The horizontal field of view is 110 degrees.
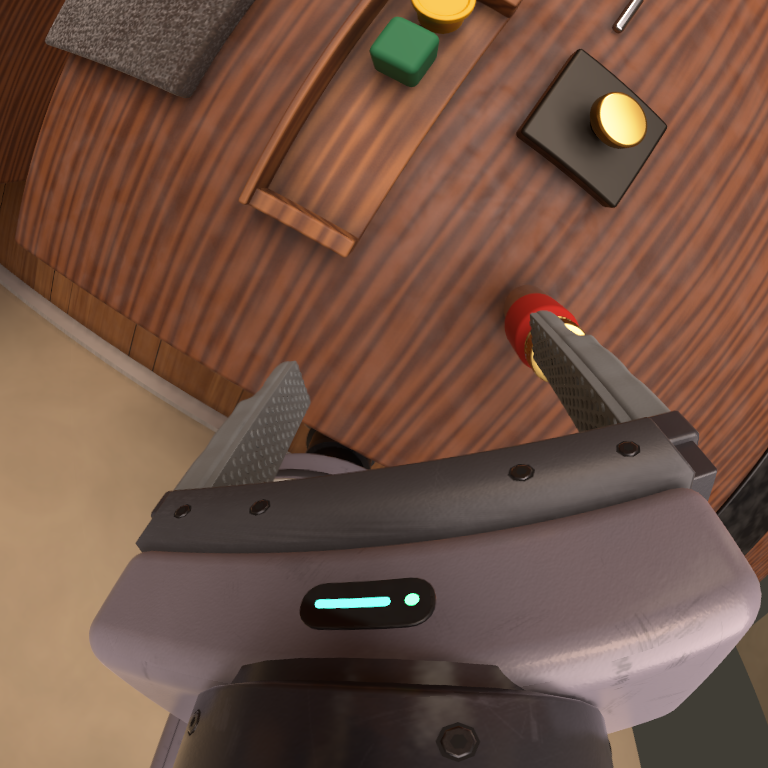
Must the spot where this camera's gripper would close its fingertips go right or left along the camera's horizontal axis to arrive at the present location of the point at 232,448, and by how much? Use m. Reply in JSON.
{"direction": "left", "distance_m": 0.064}

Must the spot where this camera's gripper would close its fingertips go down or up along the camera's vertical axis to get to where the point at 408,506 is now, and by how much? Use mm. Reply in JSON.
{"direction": "down", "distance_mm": 32}

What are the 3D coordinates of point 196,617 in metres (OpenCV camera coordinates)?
(-0.029, 0.036, 0.050)

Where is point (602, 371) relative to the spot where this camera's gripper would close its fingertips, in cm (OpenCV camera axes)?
(5.1, 0.8, -7.7)

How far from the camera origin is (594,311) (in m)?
0.424

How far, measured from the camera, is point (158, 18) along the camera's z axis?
10.33 inches

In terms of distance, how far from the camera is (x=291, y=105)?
30.3cm

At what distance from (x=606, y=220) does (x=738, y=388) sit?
0.362 metres

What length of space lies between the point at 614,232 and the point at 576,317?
0.112 m

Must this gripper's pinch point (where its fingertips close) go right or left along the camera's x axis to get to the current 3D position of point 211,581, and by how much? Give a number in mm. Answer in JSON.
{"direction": "left", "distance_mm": 43}

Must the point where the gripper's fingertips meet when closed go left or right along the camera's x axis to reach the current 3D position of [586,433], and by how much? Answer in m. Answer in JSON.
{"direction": "right", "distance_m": 0.025}

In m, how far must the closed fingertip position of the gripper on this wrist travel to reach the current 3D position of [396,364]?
0.289

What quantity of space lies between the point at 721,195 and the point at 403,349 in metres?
0.467

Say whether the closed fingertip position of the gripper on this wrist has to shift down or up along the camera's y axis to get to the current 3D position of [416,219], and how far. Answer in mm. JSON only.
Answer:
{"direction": "up", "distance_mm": 163}

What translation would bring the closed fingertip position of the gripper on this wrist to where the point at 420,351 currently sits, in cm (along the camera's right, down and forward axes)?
(2.8, -2.7, 28.0)

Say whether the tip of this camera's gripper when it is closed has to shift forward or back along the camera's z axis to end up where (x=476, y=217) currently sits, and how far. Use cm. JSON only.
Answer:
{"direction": "forward", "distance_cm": 20.7}

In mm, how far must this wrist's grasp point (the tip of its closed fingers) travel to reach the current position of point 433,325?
273

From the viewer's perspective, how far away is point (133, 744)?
48.4 cm

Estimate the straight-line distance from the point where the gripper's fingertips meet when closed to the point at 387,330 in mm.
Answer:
276

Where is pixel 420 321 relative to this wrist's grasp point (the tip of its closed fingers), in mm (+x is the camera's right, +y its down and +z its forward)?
(27, -60, 263)
